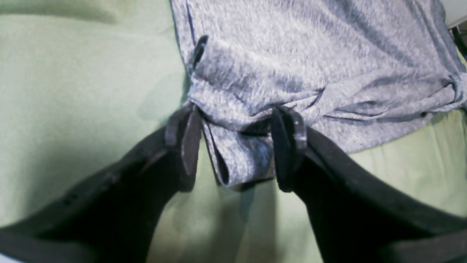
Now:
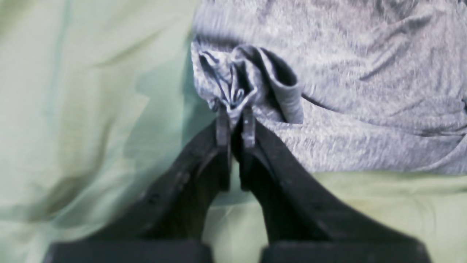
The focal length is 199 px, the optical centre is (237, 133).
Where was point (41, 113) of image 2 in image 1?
out of view
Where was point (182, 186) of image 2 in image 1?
on the gripper
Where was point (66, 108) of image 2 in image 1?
out of view
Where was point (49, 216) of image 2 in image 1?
out of view
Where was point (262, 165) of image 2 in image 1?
on the gripper
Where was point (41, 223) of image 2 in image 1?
out of view
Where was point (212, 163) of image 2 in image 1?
on the gripper
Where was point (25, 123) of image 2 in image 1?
out of view
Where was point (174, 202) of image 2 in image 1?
on the gripper
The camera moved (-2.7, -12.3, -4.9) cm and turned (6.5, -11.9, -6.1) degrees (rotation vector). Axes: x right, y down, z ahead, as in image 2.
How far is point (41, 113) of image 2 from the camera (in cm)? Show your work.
Match in image 1: out of view, so can't triangulate
Depth by eye ≈ 13.7 cm
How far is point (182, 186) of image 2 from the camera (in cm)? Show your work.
Match in image 1: it moves with the camera, so can't triangulate
Depth by eye ≈ 6.7 cm
